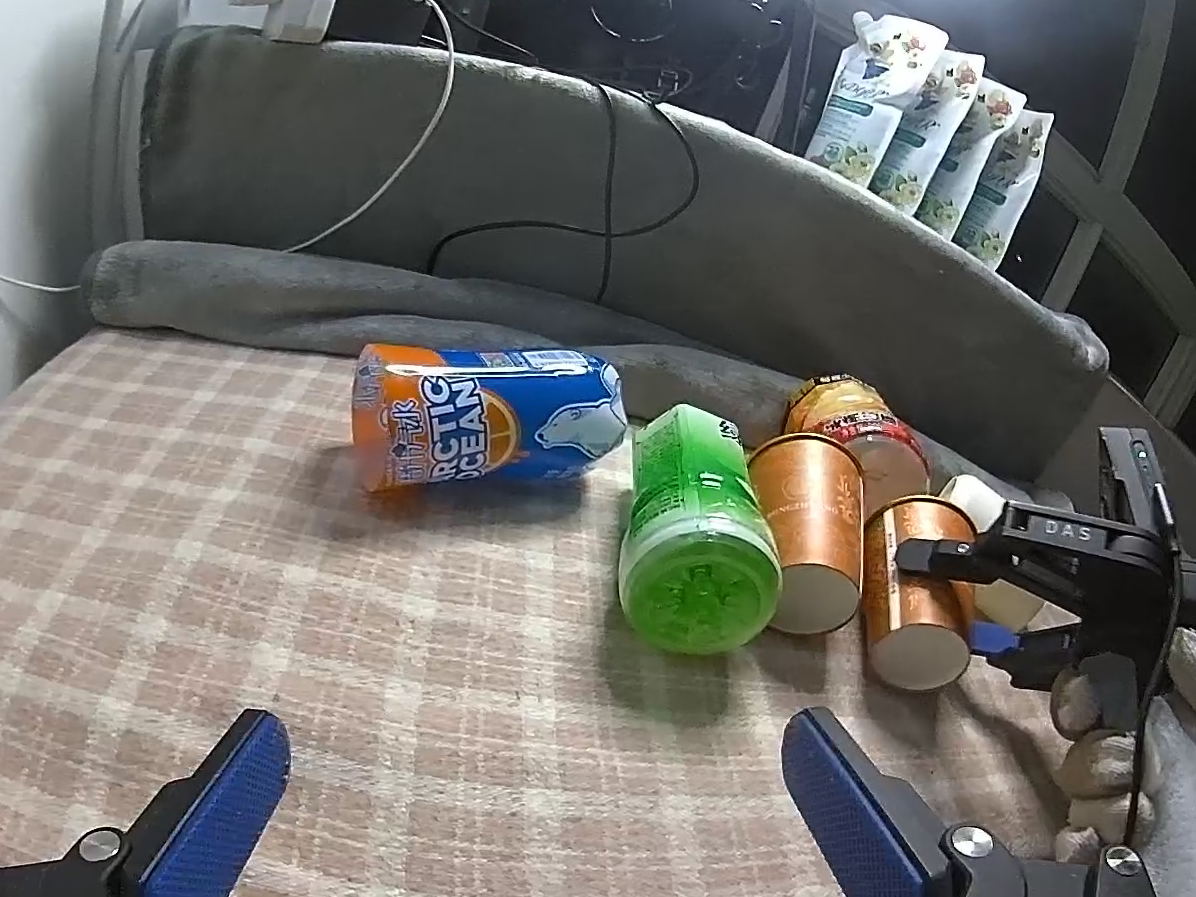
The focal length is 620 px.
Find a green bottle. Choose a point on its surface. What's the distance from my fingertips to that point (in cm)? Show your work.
Where the fingertips would meet: at (537, 699), depth ≈ 13.1 cm
Green bottle: at (697, 571), depth ≈ 22.8 cm
Forward = object depth − fingertip depth = 22.8 − 13.1 = 9.7 cm
Right of the fingertips ≈ 6.0 cm
Down from the fingertips ≈ -2.2 cm
Total distance = √(forward² + right² + down²) = √(9.7² + 6.0² + (-2.2)²) = 11.6 cm
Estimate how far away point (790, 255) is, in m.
0.361
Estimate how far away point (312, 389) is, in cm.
32.3
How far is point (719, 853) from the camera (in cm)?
18.7
